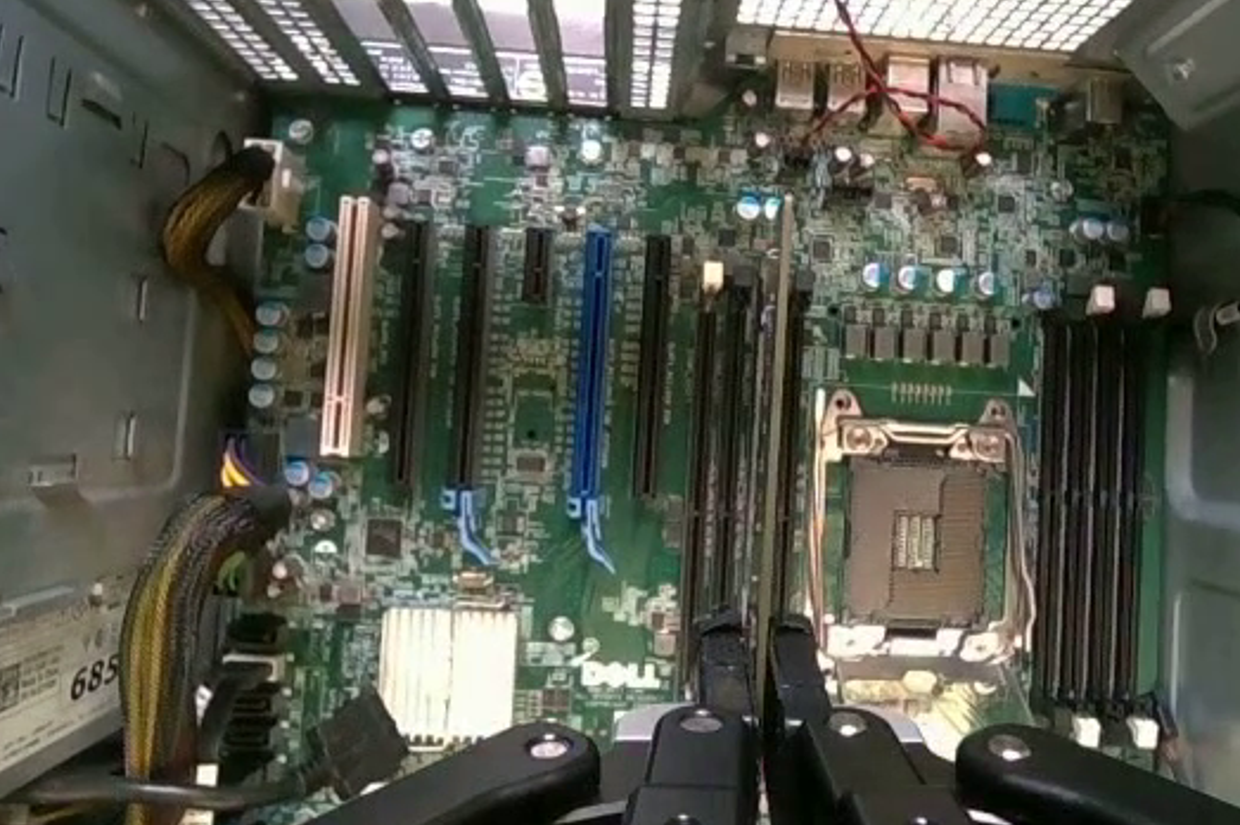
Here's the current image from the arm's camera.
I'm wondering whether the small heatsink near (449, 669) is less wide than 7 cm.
yes
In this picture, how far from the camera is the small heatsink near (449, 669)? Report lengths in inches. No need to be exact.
12
